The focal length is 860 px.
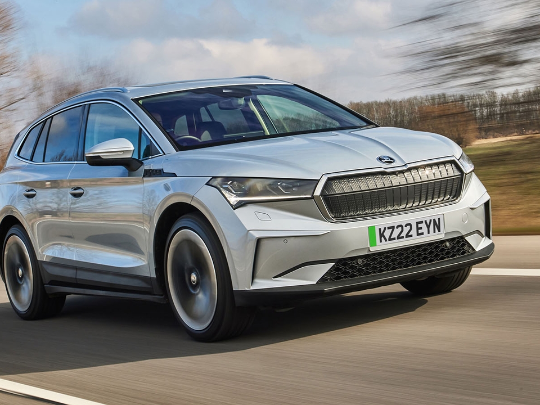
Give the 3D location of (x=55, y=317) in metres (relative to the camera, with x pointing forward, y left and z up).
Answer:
(7.12, 1.78, -0.95)

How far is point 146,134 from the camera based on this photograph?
5.58 m

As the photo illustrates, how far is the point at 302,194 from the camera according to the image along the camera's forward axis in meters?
4.60

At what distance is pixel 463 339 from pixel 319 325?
1054mm

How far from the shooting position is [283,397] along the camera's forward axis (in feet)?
12.7

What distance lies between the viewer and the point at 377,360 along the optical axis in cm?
434

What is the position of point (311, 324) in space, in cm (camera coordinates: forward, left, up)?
(542, -27, -77)

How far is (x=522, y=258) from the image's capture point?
7090mm

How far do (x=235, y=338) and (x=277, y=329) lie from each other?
342 mm

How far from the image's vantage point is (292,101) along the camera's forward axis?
248 inches

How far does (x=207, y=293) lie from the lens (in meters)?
4.99

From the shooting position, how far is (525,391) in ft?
11.6

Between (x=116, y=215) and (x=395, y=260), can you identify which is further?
(x=116, y=215)

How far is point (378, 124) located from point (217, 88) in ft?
3.88

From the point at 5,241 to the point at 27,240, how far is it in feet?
1.66

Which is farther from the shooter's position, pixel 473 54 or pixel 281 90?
pixel 473 54

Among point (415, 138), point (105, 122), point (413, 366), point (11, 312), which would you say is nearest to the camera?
point (413, 366)

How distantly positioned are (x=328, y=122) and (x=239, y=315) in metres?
1.74

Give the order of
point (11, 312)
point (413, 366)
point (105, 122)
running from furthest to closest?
point (11, 312) > point (105, 122) > point (413, 366)

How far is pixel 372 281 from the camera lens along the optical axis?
15.4ft

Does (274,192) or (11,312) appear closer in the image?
(274,192)

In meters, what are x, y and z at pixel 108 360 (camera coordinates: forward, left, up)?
(5.04, 0.94, -0.92)

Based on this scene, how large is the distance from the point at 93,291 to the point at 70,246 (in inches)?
15.8
